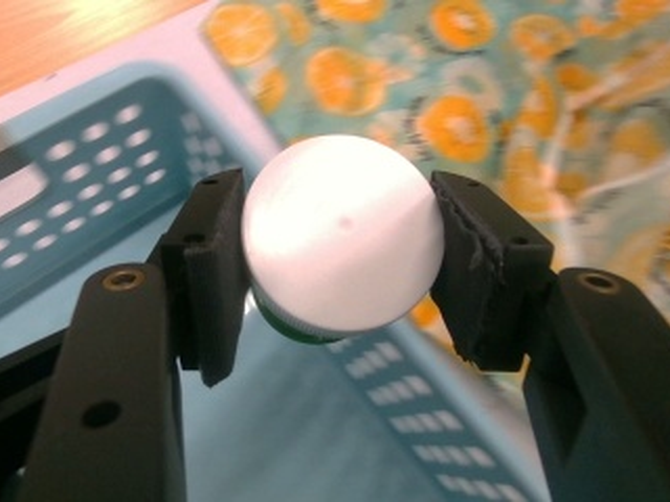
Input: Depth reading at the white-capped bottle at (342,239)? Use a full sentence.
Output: The distance from the camera to the white-capped bottle at (342,239) comes out to 8.0cm.
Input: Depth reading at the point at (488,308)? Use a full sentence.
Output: The distance from the camera to the point at (488,308) comes out to 7.5cm.
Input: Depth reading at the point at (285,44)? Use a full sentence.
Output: The distance from the camera to the point at (285,44) comes out to 28.5cm.
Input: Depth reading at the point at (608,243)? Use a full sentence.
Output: The distance from the camera to the point at (608,243) comes out to 19.9cm.
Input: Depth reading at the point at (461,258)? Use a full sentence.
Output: The distance from the camera to the point at (461,258) comes out to 8.4cm.
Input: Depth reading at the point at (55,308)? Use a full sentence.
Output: The distance from the camera to the point at (55,308) comes out to 21.1cm.
